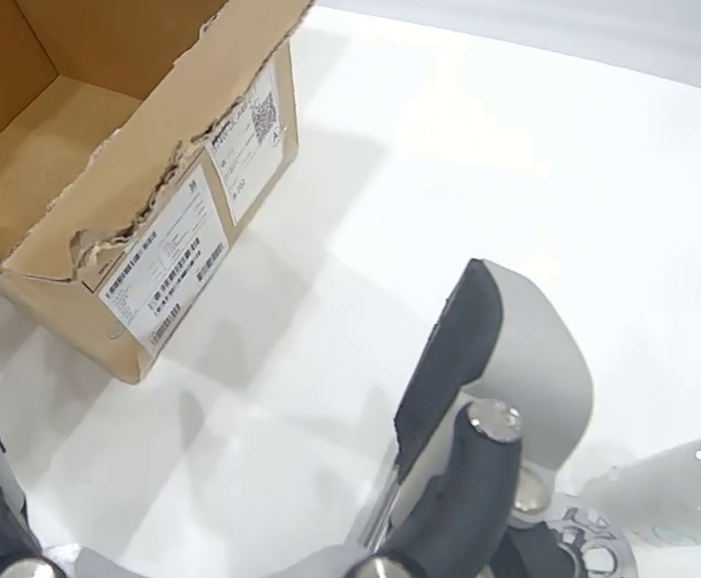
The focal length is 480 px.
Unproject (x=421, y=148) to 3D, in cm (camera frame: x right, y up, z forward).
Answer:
(5.5, 10.6, 40.0)

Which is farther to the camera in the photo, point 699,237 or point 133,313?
point 699,237

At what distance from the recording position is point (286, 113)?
34.2cm

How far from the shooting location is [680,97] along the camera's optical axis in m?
0.42

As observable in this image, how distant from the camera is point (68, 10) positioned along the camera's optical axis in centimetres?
36.1

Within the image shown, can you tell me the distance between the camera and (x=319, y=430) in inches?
12.07

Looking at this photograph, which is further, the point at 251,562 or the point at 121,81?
the point at 121,81

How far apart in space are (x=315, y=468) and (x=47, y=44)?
1.497 feet

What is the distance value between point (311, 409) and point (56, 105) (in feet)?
1.27

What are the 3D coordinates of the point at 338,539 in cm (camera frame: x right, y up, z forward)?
(-0.8, -14.0, 28.2)

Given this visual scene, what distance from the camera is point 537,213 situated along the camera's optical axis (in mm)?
372

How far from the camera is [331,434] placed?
30.6cm

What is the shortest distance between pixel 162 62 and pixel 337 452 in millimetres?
325

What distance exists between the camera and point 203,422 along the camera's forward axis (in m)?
0.31

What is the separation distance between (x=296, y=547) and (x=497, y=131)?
0.33 meters

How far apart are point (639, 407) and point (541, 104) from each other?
0.769 ft

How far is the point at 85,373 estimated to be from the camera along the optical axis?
319 mm

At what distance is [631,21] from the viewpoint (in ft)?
4.62

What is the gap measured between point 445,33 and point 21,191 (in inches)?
16.49

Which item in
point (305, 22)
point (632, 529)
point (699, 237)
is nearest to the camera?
point (632, 529)

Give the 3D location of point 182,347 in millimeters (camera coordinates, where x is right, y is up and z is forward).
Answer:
(-116, -48, 328)

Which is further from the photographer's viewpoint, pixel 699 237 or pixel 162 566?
pixel 699 237

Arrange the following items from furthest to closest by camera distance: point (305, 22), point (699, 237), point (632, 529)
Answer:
point (305, 22) > point (699, 237) > point (632, 529)
